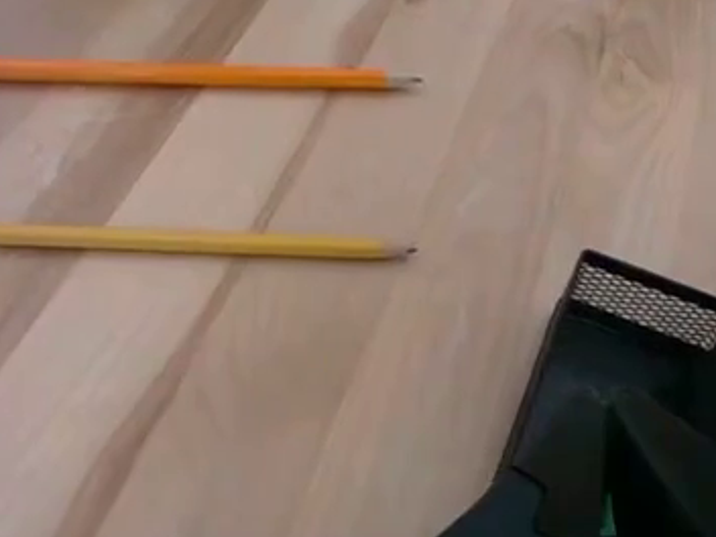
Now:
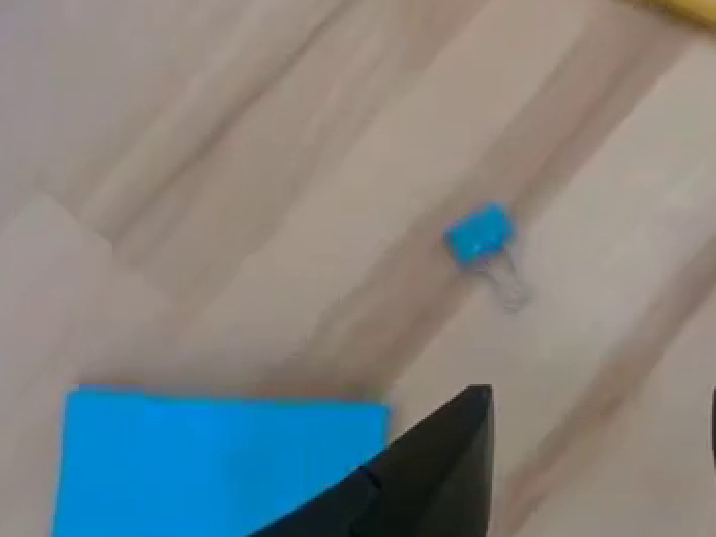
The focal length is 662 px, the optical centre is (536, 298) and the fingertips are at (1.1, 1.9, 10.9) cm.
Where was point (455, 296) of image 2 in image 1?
out of view
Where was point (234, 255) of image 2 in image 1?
out of view
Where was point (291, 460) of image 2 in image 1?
out of view
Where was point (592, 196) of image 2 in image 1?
out of view
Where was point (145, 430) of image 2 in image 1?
out of view
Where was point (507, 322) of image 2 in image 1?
out of view
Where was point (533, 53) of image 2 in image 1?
out of view
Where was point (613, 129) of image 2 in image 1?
[6, 358]
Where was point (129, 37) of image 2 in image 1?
out of view
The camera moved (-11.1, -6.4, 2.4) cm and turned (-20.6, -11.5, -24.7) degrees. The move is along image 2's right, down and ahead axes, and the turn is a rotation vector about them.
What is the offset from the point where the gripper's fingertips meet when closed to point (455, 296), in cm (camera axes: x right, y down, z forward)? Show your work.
Same point in image 1: out of view, so can't triangulate
Estimated depth ≈ 16.3 cm
Right of the camera = (x - centre x) × depth / focal length = (455 - 536) × 16.3 / 662 = -2.0 cm
Down from the camera = (y - centre y) × depth / focal length = (296 - 298) × 16.3 / 662 = 0.0 cm
Offset = (right, down, depth) - fingertips = (-2.0, 0.0, 16.3) - (1.1, 1.9, 10.9) = (-3.1, -1.9, 5.4) cm
Between the fingers? no
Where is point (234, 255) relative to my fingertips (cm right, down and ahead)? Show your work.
Same point in image 1: out of view, so can't triangulate
Estimated depth ≈ 15.7 cm
Right of the camera = (x - centre x) × depth / focal length = (234 - 536) × 15.7 / 662 = -7.2 cm
Down from the camera = (y - centre y) × depth / focal length = (255 - 298) × 15.7 / 662 = -1.0 cm
Offset = (right, down, depth) - fingertips = (-7.2, -1.0, 15.7) - (1.1, 1.9, 10.9) = (-8.3, -2.9, 4.8) cm
Between the fingers? no
